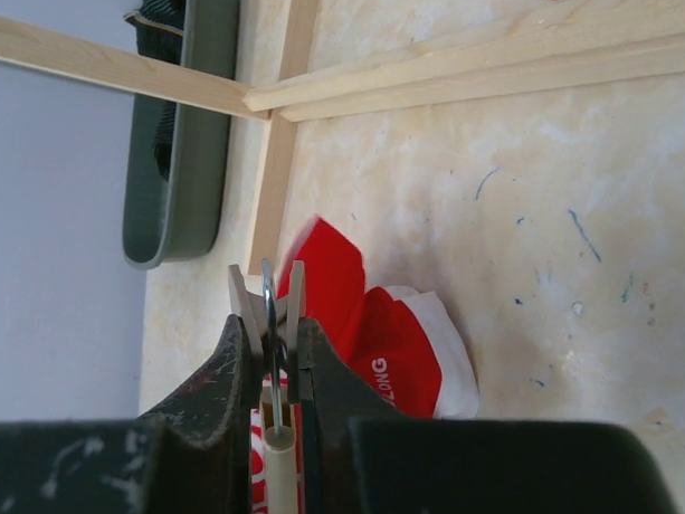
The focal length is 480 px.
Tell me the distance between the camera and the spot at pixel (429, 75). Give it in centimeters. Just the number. 21.3
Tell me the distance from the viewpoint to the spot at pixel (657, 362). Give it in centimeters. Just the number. 17.1
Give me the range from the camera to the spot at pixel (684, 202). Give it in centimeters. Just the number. 16.9
